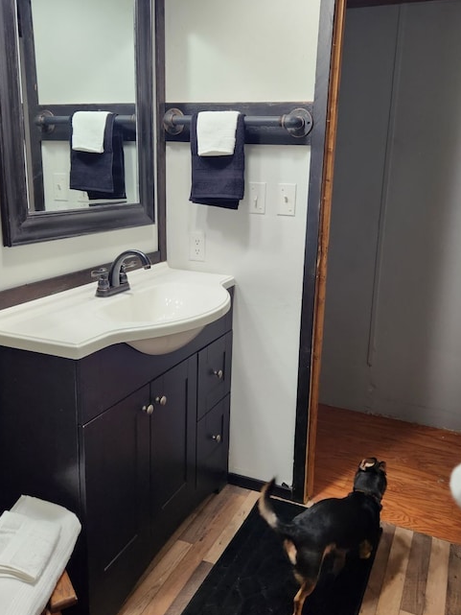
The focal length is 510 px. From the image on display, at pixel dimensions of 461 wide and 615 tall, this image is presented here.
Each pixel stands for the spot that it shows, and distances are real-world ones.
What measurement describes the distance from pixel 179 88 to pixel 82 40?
0.46m

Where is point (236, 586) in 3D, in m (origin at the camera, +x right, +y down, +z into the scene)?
(0.02, 0.97, 1.82)

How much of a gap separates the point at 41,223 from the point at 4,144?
26cm

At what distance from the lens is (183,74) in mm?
2054

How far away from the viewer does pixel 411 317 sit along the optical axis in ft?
9.29

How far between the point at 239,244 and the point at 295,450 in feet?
3.03

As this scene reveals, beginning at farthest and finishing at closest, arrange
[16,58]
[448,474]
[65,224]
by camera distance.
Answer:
[448,474] > [65,224] > [16,58]

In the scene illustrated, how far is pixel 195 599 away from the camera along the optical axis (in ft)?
5.76

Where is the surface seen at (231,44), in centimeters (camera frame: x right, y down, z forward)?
(0, -103, 195)

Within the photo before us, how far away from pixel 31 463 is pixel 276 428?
1.09m

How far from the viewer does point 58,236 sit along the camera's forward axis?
5.50 feet

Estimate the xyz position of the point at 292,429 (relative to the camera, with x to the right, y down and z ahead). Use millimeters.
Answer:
(271, 525, 2227)

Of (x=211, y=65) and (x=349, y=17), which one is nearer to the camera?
(x=211, y=65)

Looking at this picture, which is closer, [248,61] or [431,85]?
[248,61]

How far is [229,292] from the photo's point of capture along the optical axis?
2.15m

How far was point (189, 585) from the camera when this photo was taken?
181 cm

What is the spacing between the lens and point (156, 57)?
2.04 metres

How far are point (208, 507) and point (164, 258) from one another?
109cm

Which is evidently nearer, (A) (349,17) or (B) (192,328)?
(B) (192,328)

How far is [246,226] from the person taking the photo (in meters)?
2.11

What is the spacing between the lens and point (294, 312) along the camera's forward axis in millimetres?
2105

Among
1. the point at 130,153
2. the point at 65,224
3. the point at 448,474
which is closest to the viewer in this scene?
the point at 65,224

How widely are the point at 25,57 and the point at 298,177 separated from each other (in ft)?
3.36
